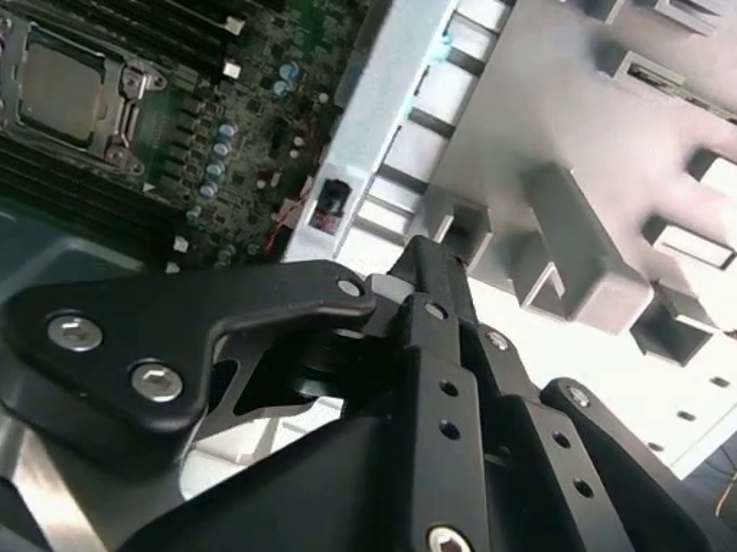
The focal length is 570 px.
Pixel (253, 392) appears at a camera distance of 11.1 centimetres.
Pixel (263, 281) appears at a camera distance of 10.6 centimetres.
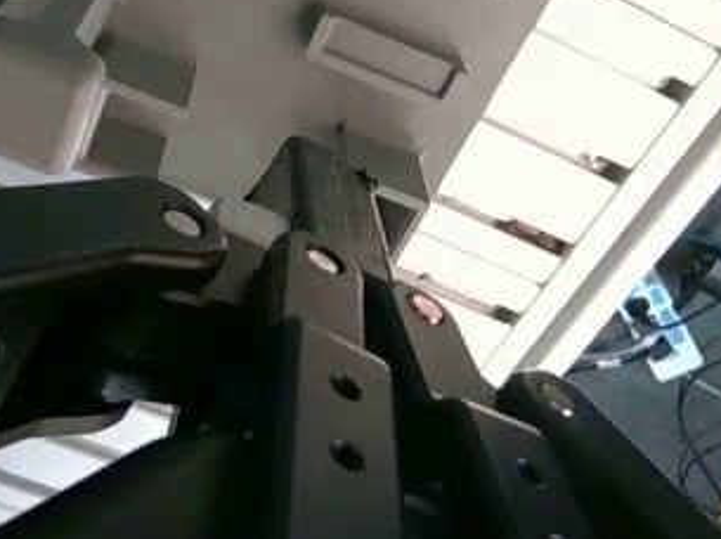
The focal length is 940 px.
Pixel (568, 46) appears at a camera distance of 36.0 centimetres.
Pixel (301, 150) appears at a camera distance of 17.1 centimetres.
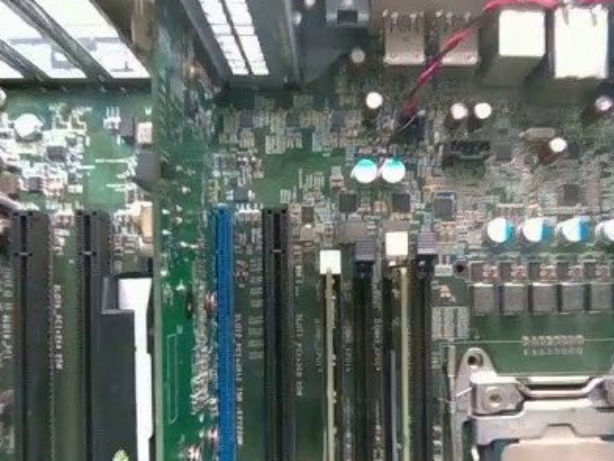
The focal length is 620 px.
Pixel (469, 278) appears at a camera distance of 21.1 centimetres.
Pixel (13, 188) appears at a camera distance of 22.1 centimetres.
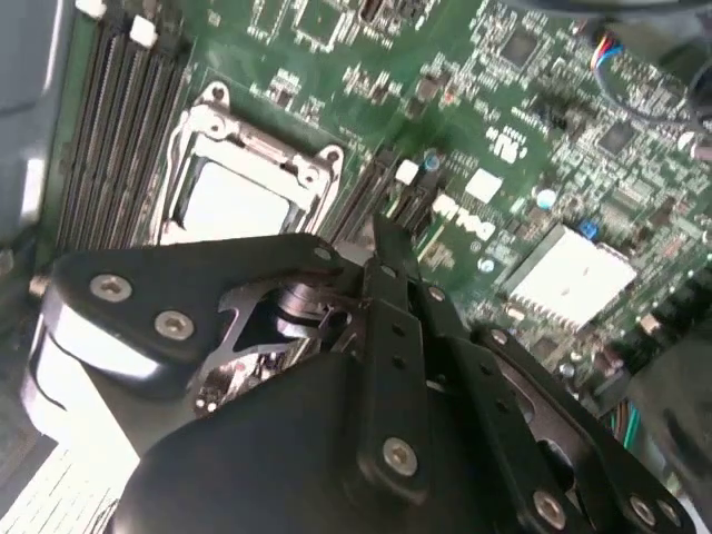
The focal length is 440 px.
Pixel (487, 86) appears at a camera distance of 18.1 centimetres.
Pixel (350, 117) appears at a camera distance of 19.1 centimetres.
